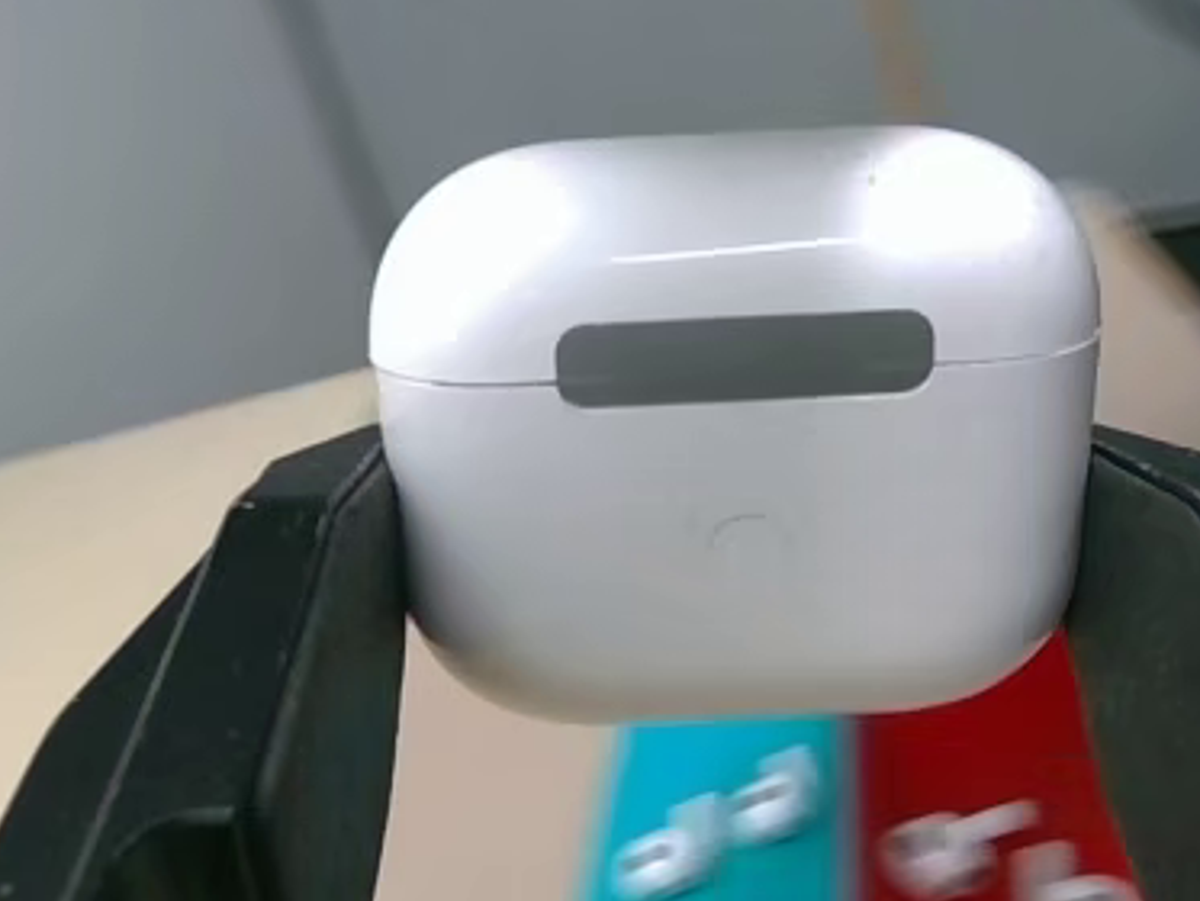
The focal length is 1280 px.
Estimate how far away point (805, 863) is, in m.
0.295
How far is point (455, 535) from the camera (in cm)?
9.1
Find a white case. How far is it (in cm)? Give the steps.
Location: (735, 400)
Opposite edges: (384, 439), (1091, 410)
Apparent size = √((1091 − 384)² + (439 − 410)²) = 708 px
True size ≈ 4.9 cm
Distance = focal length × true size ÷ apparent size = 1280 × 4.9 ÷ 708 = 8.9 cm
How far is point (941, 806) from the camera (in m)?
0.297
